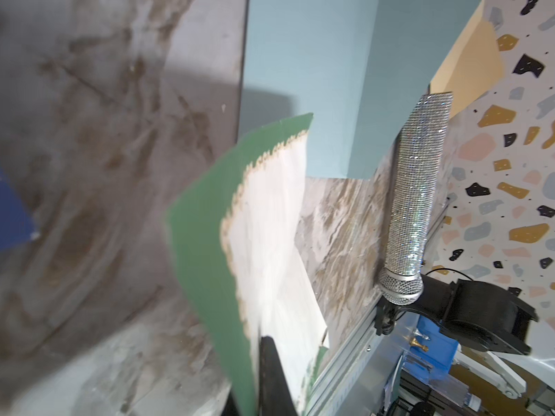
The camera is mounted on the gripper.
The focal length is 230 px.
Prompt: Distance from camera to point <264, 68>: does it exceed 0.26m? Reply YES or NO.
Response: NO

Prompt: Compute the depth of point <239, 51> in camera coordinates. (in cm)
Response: approximately 10.1cm

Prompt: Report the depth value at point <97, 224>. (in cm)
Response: approximately 7.5cm

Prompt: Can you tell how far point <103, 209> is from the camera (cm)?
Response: approximately 7.5cm

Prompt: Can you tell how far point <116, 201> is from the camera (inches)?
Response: approximately 3.1in

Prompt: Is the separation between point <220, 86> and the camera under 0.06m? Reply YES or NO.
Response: NO

